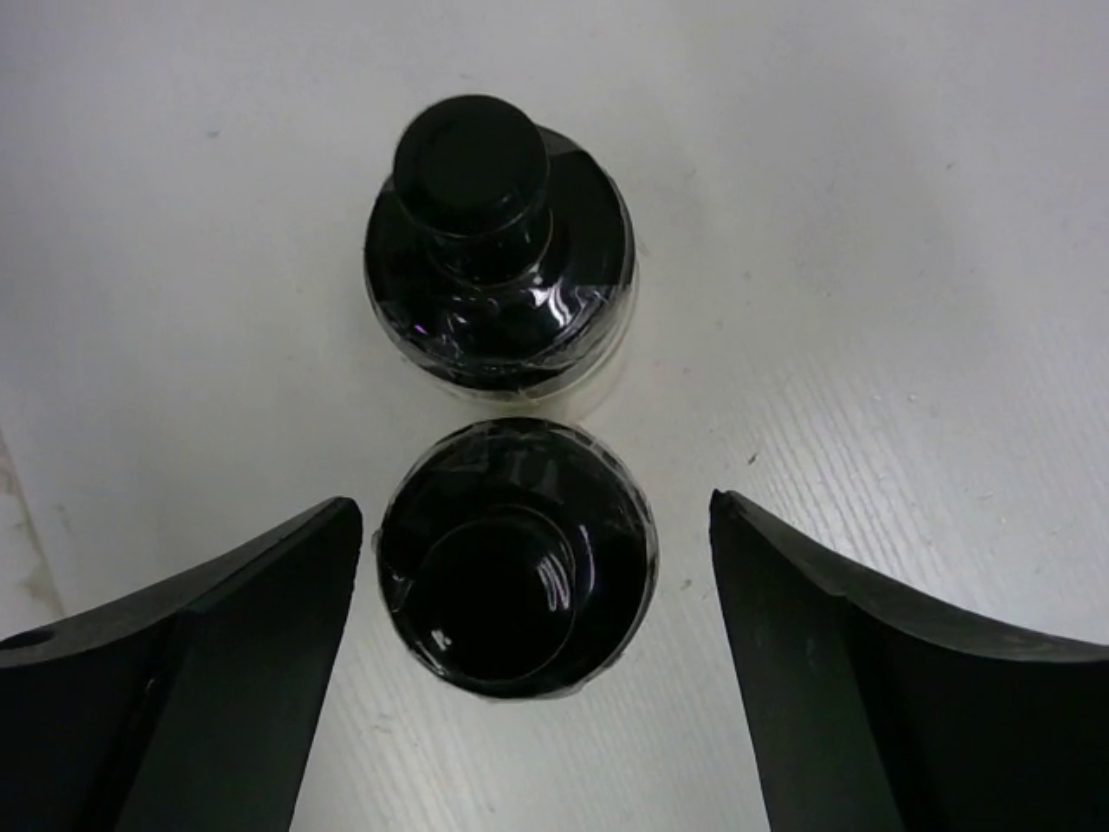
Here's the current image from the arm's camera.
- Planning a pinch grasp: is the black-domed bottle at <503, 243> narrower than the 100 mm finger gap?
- yes
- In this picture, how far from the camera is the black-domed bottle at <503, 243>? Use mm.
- 110 mm
